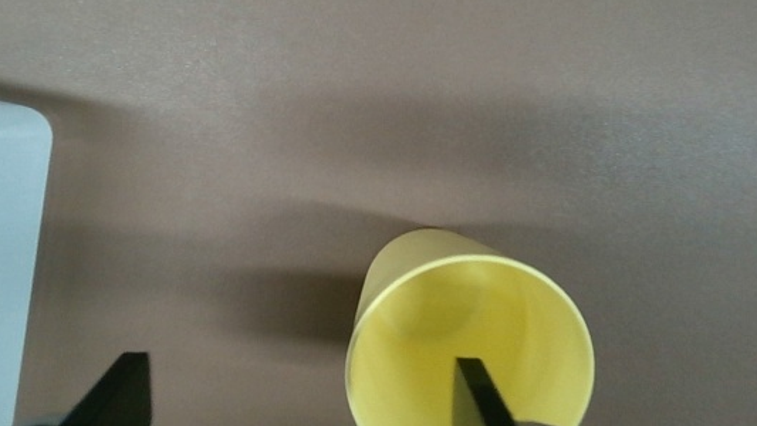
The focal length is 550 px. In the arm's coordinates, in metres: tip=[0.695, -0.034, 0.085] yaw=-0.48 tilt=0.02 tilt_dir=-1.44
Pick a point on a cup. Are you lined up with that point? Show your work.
Cup: pixel (443, 297)
Spot straight below the gripper: (312, 301)
Error right in the picture ≈ 0.057 m
Error up in the picture ≈ 0.003 m
Picture right, in the arm's axes = (cos(yaw), sin(yaw)) = (cos(-0.48), sin(-0.48)) = (0.887, -0.462)
Picture up, in the arm's axes = (-sin(yaw), cos(yaw)) = (0.462, 0.887)
Move = error right × picture right + error up × picture up = 0.057 × (0.887, -0.462) + 0.003 × (0.462, 0.887) = (0.052, -0.024) m
Goal = tip + move = (0.695, -0.034) + (0.052, -0.024) = (0.747, -0.058) m
Distance to move = √(0.052² + (-0.024)²) = 0.057 m
Lined up (within 0.02 m)? 0.057 ≥ 0.02, so no
